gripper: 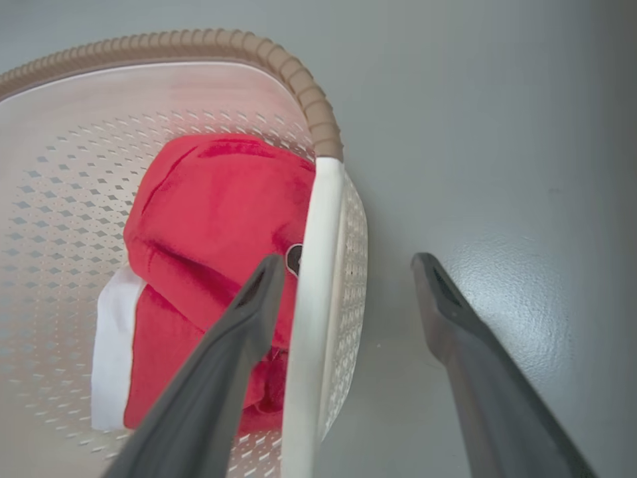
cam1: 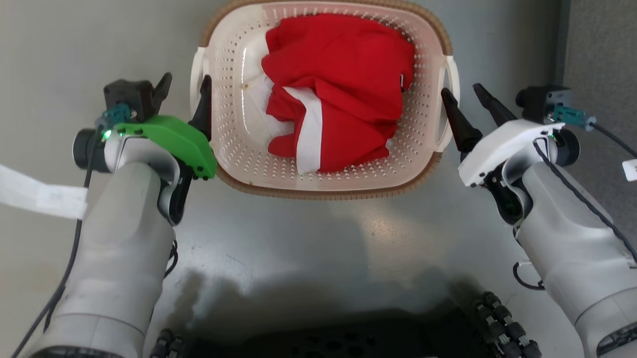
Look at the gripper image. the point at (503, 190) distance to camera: 22.1 centimetres
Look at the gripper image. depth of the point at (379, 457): 22.6 centimetres
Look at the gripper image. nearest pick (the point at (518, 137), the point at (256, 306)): the point at (256, 306)
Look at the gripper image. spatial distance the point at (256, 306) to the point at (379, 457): 20.5 centimetres
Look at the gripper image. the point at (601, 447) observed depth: 17.7 centimetres
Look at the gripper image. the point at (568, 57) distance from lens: 21.6 centimetres
